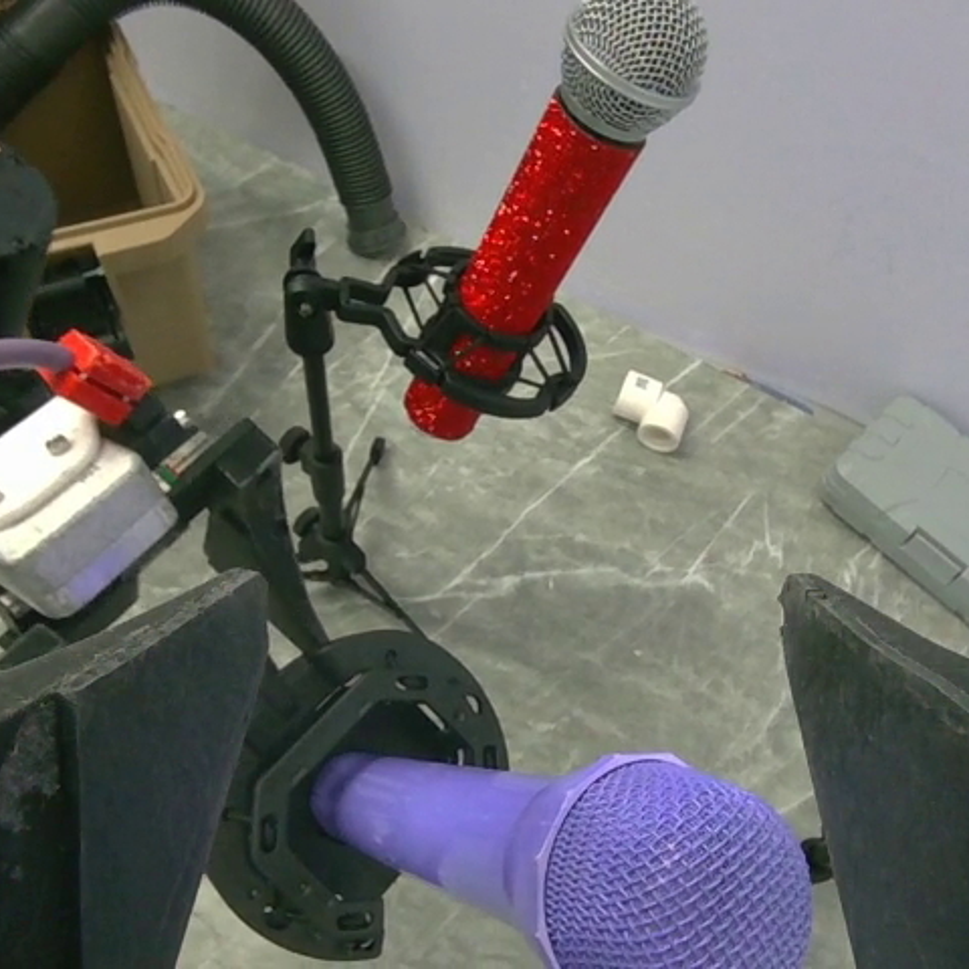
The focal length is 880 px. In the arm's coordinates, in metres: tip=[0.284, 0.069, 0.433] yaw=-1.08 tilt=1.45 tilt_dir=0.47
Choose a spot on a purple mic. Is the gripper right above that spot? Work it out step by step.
Purple mic: pixel (628, 858)
Spot straight below the gripper: (472, 770)
Error right in the image ≈ 0.024 m
Error up in the image ≈ -0.038 m
Image right, in the arm's axes = (cos(yaw), sin(yaw)) = (cos(-1.08), sin(-1.08)) = (0.471, -0.882)
Image up, in the arm's axes = (-sin(yaw), cos(yaw)) = (0.882, 0.471)
Move = error right × image right + error up × image up = 0.024 × (0.471, -0.882) + (-0.038) × (0.882, 0.471) = (-0.022, -0.039) m
Goal = tip + move = (0.284, 0.069) + (-0.022, -0.039) = (0.262, 0.030) m
Distance to move = √((-0.022)² + (-0.039)²) = 0.045 m
Lined up (within 0.02 m)? 0.045 ≥ 0.02, so no
